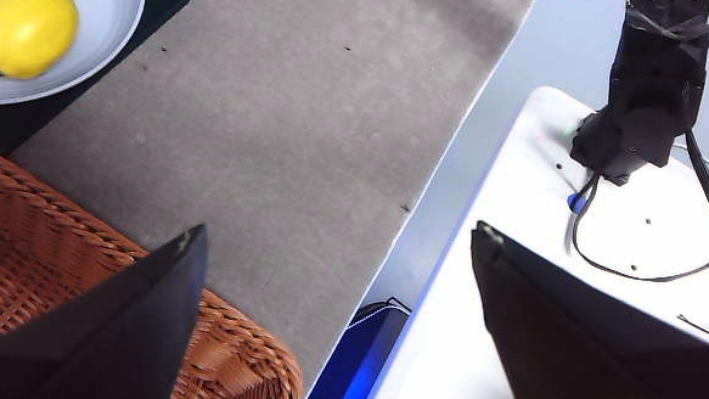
Question: From the viewpoint of someone looking out from the camera, is the basket @ (x=24, y=251) on their right or left?
A: left B: right
Answer: A

Question: Which gripper side, right or left, should face the lemon for a sideways push, as the camera sees it?
A: right B: left
Answer: B

